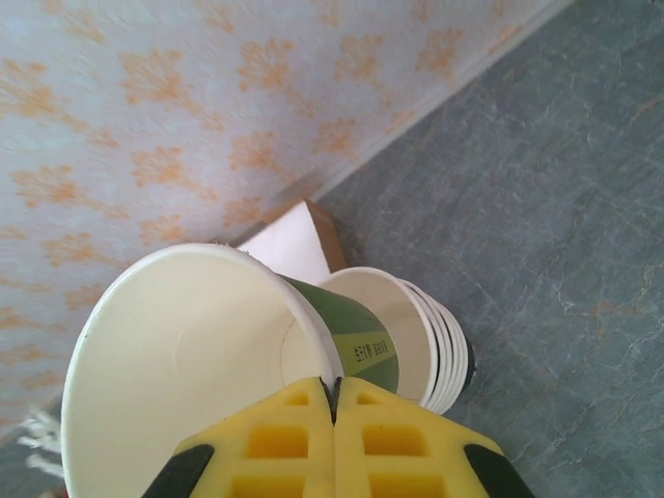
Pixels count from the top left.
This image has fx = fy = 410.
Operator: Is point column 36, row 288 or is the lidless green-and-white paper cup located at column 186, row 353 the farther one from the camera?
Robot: point column 36, row 288
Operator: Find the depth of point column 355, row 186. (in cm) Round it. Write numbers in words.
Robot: forty-seven centimetres
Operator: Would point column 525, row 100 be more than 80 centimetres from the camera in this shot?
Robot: no
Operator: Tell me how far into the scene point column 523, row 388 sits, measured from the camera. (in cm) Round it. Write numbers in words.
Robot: thirty-four centimetres
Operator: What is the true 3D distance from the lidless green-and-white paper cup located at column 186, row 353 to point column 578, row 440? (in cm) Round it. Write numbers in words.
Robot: thirty-one centimetres
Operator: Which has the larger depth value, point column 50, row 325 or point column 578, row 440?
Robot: point column 50, row 325
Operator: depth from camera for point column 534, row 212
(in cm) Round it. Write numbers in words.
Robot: thirty-seven centimetres
